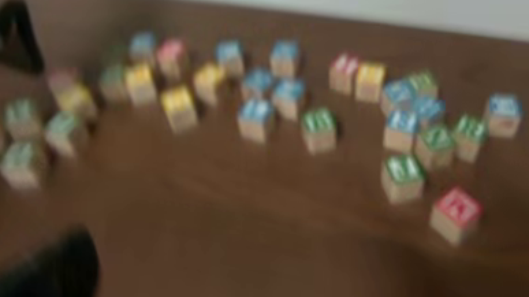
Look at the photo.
In the pointing direction, the distance still to close between the jaws and the blue-edged cube @ [503, 106] is 0.356 m.
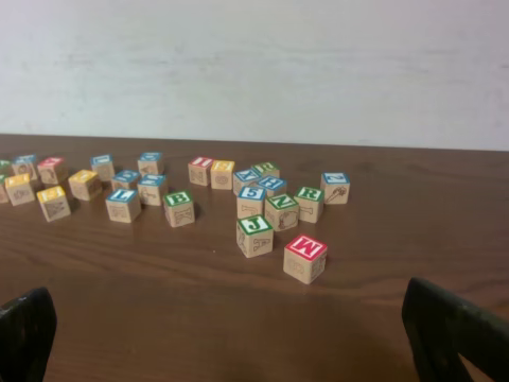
In the pointing direction, the distance still to close between the jaws and the blue-edged cube @ [124, 208] is 0.293 m.
